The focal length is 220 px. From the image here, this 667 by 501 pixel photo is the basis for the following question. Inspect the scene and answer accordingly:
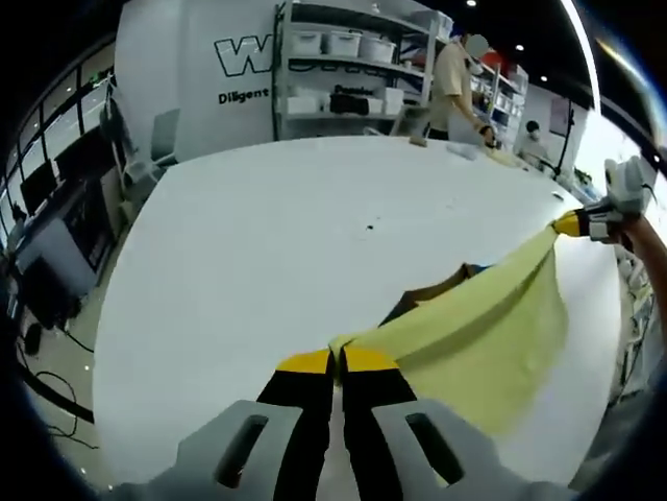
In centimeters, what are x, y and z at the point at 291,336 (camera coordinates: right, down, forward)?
(-4.9, 9.0, 21.5)

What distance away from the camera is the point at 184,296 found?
0.234 m

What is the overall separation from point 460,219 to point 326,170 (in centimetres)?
33.6

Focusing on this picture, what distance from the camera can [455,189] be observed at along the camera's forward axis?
52.3cm

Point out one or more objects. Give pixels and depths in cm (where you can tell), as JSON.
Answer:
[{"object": "standing person", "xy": [459, 89], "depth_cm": 87.1}, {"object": "white table", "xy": [261, 240], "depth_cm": 32.4}, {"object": "garment", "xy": [474, 329]}, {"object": "brown collar", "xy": [438, 287], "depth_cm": 26.1}]

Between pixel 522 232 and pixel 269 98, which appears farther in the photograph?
pixel 269 98

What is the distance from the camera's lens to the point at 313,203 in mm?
410

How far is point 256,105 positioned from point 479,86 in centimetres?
285.3

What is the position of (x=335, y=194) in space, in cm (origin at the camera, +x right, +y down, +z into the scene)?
(-0.7, -11.3, 43.8)

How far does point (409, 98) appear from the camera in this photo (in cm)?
214.0

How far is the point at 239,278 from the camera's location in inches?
10.50

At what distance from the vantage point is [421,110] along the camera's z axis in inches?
57.91

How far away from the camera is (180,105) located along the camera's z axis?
1394 millimetres

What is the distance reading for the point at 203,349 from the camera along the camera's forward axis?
189mm

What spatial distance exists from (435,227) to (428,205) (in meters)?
0.081

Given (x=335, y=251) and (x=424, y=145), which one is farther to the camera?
(x=424, y=145)

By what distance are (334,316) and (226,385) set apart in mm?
138

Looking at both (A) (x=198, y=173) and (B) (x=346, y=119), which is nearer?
(A) (x=198, y=173)
